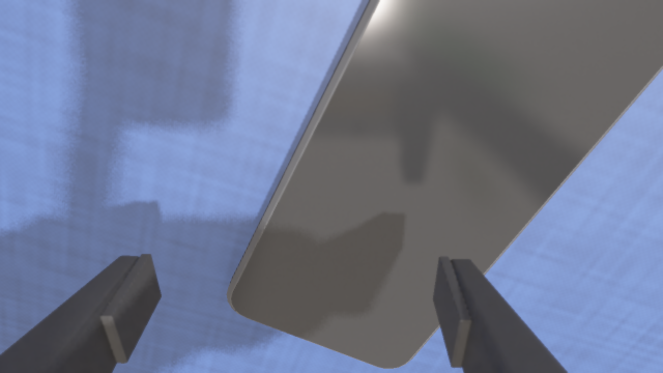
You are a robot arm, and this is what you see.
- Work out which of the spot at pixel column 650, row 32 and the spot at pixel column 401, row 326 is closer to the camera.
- the spot at pixel column 650, row 32
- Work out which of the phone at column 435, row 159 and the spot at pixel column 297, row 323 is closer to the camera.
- the phone at column 435, row 159
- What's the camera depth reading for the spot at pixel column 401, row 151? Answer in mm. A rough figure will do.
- 119 millimetres
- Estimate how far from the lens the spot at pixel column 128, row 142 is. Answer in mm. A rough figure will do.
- 129 millimetres
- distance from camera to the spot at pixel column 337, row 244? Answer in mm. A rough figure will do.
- 134 millimetres
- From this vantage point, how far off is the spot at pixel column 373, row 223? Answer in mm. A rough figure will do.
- 130 millimetres
